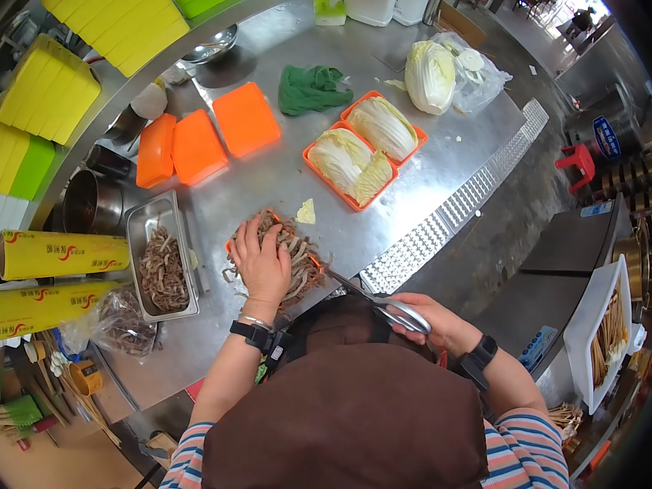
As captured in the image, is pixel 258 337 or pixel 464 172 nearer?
pixel 258 337

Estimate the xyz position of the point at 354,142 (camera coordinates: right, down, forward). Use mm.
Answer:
(57, -195, 453)

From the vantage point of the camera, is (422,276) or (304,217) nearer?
(304,217)

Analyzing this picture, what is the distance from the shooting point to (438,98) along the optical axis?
430mm

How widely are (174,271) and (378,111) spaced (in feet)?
1.728

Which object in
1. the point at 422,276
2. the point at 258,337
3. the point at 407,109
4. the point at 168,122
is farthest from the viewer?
the point at 422,276

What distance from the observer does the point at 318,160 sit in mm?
474

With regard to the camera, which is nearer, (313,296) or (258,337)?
(258,337)

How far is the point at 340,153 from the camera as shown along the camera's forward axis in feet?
1.470

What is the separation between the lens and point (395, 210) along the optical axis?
0.506 m

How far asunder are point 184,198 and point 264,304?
323 mm

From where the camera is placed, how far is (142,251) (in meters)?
0.466

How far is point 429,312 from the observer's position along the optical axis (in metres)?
0.342

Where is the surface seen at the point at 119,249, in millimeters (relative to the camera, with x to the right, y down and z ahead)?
(-491, 13, 452)

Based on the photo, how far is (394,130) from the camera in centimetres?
45.6

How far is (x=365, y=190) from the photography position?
0.461 metres

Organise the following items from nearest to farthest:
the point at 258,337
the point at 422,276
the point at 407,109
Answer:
the point at 258,337 < the point at 407,109 < the point at 422,276

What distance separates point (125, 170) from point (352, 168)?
0.587 m

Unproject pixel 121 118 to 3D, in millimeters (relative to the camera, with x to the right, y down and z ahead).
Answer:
(-534, -341, 435)

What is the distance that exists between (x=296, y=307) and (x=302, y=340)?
3.77 inches

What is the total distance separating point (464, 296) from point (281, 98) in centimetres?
137.0

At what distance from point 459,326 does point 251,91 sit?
0.582m

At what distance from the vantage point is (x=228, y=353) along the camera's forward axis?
0.335 m
